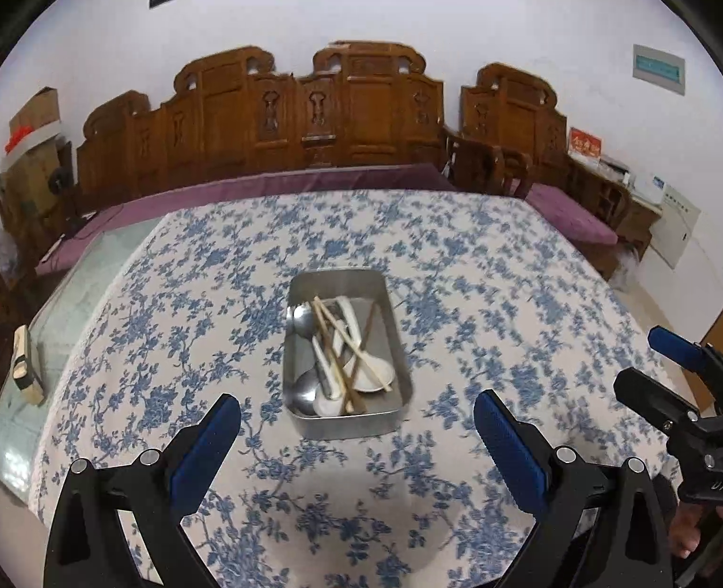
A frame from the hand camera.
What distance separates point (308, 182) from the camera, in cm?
110.4 centimeters.
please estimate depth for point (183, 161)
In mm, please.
1153 millimeters.
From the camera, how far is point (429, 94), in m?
1.140 meters.
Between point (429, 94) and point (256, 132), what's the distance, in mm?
834 millimeters.
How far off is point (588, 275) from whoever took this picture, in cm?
50.7 centimeters.
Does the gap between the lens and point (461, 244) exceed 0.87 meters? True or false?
False.
